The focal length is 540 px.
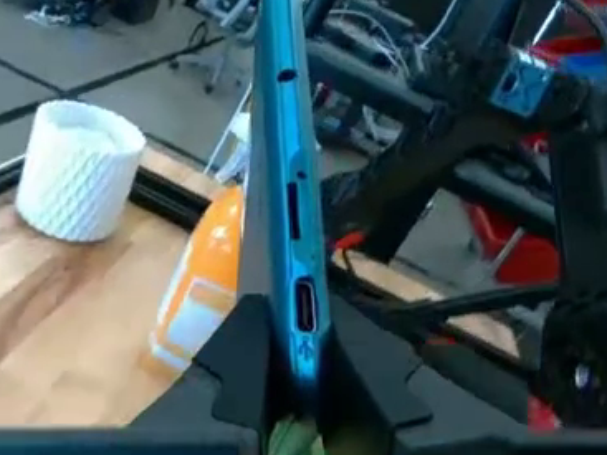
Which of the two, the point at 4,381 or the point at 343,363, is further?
the point at 4,381

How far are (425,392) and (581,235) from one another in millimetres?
329

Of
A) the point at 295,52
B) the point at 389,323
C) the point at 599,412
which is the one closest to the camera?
the point at 295,52

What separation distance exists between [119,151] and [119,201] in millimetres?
70

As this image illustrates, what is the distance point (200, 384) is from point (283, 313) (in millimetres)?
25

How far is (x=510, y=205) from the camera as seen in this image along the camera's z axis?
1116 mm

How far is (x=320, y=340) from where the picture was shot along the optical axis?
8.8 centimetres

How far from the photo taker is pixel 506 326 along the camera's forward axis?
2.963 feet

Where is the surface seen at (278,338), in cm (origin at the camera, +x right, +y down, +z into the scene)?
(-0.4, 1.8, 9.0)

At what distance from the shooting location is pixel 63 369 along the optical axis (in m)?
0.45

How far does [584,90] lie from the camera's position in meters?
0.38

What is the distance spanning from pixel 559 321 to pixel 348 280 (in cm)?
43.3

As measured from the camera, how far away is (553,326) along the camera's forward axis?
340mm

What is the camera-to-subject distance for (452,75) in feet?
1.53

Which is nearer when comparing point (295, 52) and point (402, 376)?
point (402, 376)

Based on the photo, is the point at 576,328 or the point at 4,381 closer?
the point at 576,328

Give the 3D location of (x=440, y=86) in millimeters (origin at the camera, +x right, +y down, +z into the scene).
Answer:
(117, -122, 478)

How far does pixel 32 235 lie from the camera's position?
0.57 meters

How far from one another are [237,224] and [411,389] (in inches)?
14.69

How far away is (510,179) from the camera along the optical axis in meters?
1.14

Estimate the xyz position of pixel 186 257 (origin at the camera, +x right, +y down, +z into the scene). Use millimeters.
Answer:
(-103, 26, 459)

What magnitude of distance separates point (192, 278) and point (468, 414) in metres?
0.40

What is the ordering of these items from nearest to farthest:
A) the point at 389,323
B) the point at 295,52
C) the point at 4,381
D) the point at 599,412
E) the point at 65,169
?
the point at 295,52
the point at 599,412
the point at 4,381
the point at 65,169
the point at 389,323
